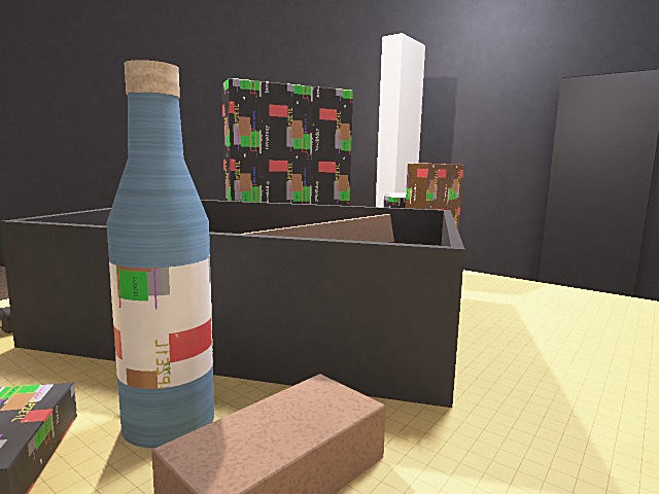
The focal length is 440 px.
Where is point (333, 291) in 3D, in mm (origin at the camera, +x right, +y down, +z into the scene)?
(3, 34, 333)

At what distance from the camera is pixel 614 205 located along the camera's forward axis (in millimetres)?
2267

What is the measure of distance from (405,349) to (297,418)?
0.11m

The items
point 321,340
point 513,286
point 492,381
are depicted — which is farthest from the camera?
point 513,286

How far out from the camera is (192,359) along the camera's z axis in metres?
0.28

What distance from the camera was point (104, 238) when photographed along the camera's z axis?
37.2 cm

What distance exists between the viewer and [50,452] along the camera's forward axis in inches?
10.32

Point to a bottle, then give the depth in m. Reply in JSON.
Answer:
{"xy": [160, 271], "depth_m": 0.255}

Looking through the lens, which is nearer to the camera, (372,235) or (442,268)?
(442,268)

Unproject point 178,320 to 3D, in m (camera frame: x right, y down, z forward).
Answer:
(-0.091, 0.044, 0.265)

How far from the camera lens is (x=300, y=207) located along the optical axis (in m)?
0.63

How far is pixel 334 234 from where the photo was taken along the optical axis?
1.410ft

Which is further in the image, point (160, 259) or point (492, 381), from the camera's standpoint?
point (492, 381)

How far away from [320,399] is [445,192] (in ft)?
1.56

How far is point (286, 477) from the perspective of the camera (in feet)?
0.68

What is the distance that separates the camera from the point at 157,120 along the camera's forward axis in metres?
0.25

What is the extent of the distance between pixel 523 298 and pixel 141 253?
522 millimetres

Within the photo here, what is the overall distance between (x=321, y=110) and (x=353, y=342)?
0.49 m

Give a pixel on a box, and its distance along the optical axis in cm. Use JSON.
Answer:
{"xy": [286, 143], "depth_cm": 71.2}
